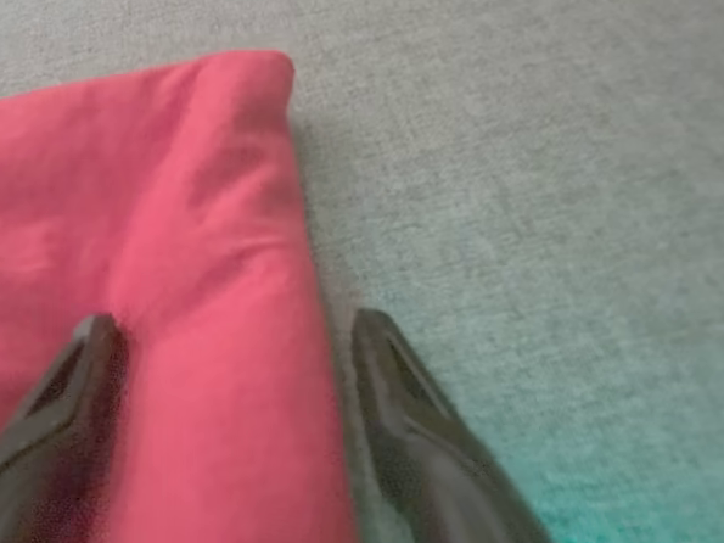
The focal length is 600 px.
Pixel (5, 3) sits 209 millimeters from the camera.
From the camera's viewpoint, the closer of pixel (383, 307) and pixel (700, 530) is pixel (700, 530).
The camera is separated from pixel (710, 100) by 128 millimeters.
